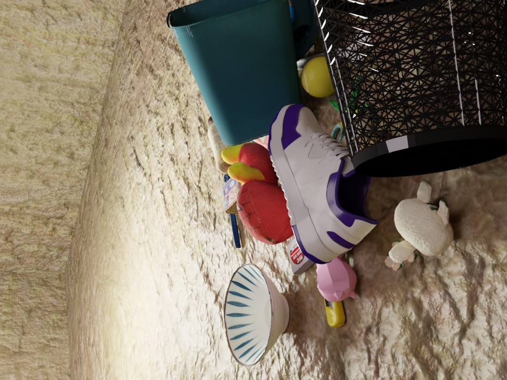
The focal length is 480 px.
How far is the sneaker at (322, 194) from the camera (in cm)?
64.7
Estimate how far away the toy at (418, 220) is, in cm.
58.6
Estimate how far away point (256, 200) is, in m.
0.821
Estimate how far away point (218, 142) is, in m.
1.102
